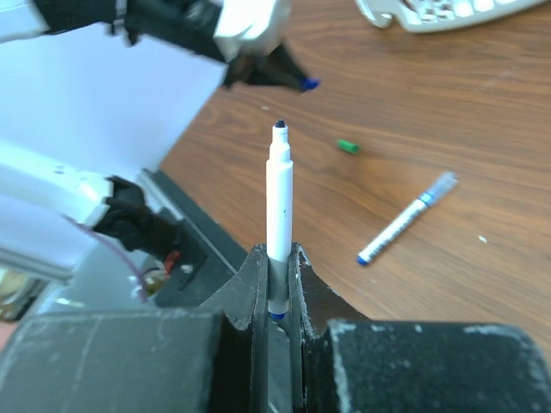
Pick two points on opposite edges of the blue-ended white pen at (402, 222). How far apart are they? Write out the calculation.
Real span ≈ 13.5 cm
Endpoints: (359, 262), (455, 174)
Span in pixels = √((455 - 359)² + (262 - 174)²) = 130 px
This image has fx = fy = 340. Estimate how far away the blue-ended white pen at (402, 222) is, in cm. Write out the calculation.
Depth = focal length · real span / span in pixels = 340 · 13.5 / 130 = 35.3 cm
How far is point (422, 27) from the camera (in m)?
0.45
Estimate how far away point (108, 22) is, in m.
0.31
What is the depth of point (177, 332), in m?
0.03
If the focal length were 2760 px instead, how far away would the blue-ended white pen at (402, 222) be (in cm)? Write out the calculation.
Depth = focal length · real span / span in pixels = 2760 · 13.5 / 130 = 286.6 cm
